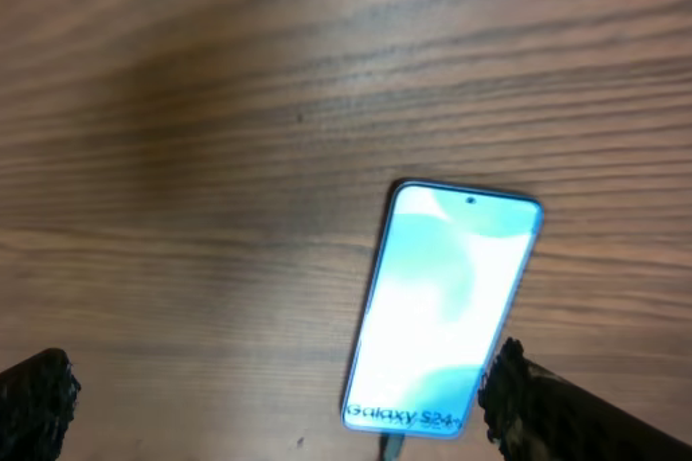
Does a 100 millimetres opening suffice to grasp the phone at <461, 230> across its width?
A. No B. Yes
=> B
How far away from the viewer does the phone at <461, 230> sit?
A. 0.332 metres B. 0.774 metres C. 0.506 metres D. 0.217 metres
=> D
